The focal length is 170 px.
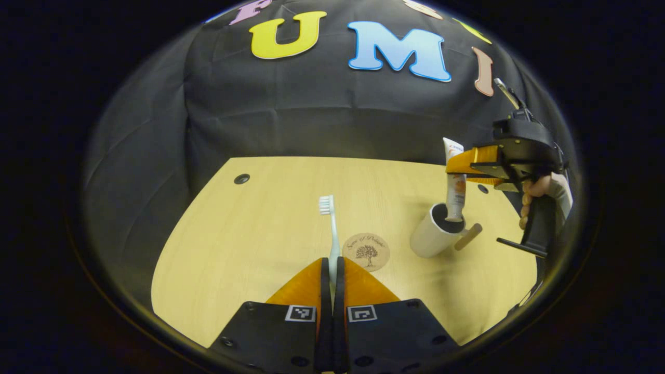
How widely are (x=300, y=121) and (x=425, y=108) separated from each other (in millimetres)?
532

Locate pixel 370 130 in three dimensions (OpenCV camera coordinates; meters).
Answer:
(0.155, -0.291, 0.633)

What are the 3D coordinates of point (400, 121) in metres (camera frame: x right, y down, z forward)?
(0.279, -0.327, 0.586)

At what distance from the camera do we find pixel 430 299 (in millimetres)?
211

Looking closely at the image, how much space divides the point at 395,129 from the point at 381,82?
230mm

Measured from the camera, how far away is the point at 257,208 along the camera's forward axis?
39.4 centimetres

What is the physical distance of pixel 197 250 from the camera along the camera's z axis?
0.286m

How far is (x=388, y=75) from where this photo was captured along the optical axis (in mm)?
467

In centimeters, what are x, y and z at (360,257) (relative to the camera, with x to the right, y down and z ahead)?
(5.4, 14.5, 29.6)

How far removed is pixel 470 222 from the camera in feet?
1.212

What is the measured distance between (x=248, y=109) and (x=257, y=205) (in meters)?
0.540

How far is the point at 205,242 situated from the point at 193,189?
844 mm

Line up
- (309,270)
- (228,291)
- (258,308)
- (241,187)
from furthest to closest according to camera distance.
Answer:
(241,187) > (228,291) > (309,270) > (258,308)

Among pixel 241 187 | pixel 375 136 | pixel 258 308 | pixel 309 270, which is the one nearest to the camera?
pixel 258 308

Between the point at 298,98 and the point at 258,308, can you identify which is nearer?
the point at 258,308

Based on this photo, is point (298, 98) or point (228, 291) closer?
point (228, 291)

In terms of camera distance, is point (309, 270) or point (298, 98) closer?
point (309, 270)

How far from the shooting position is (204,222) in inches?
13.99

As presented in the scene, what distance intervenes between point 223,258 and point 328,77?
2.444 feet

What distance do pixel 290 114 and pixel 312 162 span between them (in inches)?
10.84

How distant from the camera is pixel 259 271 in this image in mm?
262

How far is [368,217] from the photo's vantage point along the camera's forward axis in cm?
37.7

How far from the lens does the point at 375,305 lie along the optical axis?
64mm
